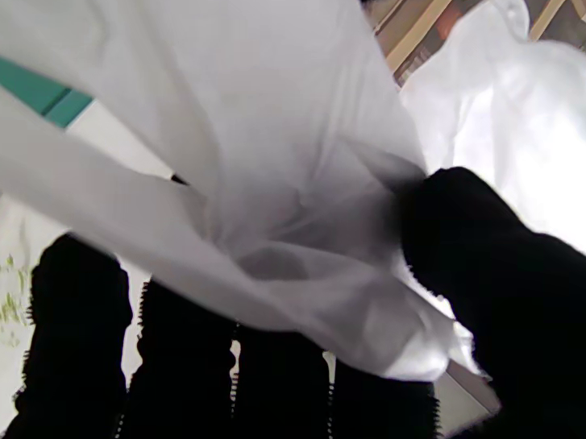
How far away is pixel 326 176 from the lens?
0.104 m

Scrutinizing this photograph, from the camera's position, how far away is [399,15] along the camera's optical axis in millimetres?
777

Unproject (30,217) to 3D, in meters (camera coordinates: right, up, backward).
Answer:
(-0.362, 0.003, -0.588)

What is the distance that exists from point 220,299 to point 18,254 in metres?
0.604

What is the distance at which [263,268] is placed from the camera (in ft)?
0.331

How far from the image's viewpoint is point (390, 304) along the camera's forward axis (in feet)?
0.327

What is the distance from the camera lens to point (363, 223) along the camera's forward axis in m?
0.105

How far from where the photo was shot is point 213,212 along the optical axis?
0.335 feet

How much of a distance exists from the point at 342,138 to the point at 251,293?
42mm

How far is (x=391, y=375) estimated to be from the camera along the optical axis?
0.097 meters

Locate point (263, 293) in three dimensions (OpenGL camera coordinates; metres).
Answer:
(-0.007, -0.017, -0.098)

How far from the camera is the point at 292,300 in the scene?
9.9 centimetres

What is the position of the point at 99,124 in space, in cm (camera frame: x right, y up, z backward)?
(-27.7, 13.6, -61.8)

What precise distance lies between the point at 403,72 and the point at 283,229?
2.493ft

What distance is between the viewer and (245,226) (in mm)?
103
